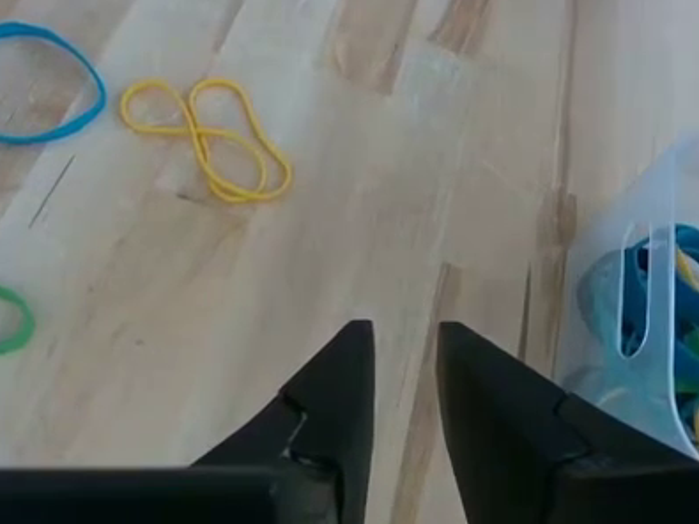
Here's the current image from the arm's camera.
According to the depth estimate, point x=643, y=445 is 63 millimetres from the camera.
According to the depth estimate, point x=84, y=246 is 228 millimetres from the camera.
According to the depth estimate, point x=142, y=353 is 219 millimetres from the camera.
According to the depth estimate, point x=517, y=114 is 314 millimetres from the camera.
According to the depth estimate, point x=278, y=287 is 242 millimetres from the camera.
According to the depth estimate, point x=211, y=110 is 266 millimetres from the camera.
